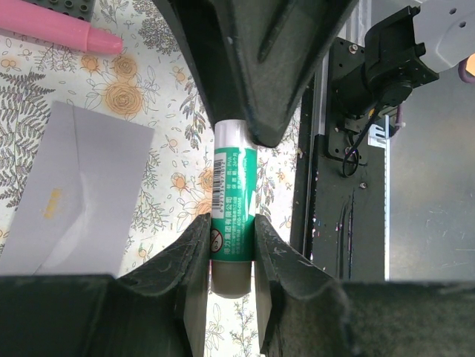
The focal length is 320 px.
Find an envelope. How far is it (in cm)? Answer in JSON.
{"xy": [70, 226], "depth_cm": 32.9}
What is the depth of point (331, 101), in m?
0.47
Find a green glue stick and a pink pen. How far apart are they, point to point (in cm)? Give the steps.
Green glue stick: pixel (236, 150), depth ~ 13.5 cm
Pink pen: pixel (13, 15), depth ~ 32.5 cm
Gap across the image ~ 27.9 cm
Depth gap = 32.5 - 13.5 = 19.0 cm
Straight-line distance = sqrt(gap across the image**2 + depth gap**2) = sqrt(27.9**2 + 19.0**2) = 33.8 cm
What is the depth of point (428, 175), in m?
0.52
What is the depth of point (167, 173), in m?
0.38
